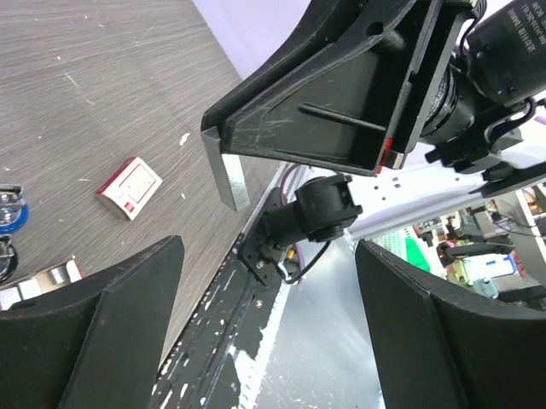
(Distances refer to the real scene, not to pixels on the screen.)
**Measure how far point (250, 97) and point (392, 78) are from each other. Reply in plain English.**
The direct distance between point (250, 97) and point (392, 78) works out to 68 mm.

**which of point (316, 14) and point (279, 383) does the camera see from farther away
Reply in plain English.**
Between point (316, 14) and point (279, 383), the one lying at greater depth is point (279, 383).

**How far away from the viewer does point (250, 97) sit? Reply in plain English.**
From where the picture was taken, point (250, 97) is about 144 mm away.

